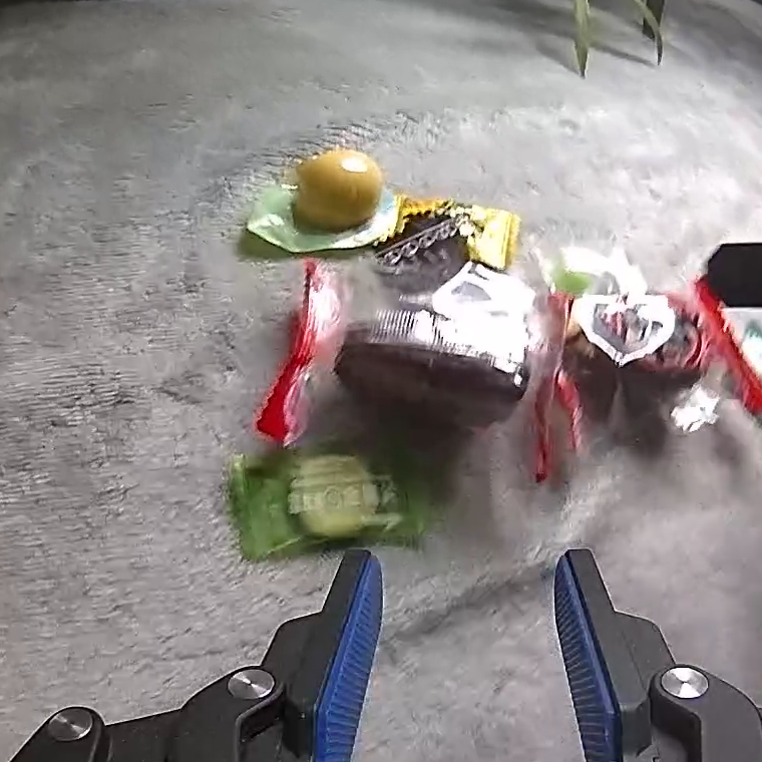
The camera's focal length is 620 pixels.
**Question:** Can I get the width of the green packet at 291,499?
**Answer:** From the image, the width of the green packet at 291,499 is estimated at 0.025 meters.

**Question:** So how far away from us is the green packet at 291,499 in this picture?
**Answer:** Looking through the camera, the green packet at 291,499 is about 0.147 meters away.

**Question:** What's your best estimate of how long the green packet at 291,499 is?
**Answer:** The estimate for the length of the green packet at 291,499 is 0.050 meters.

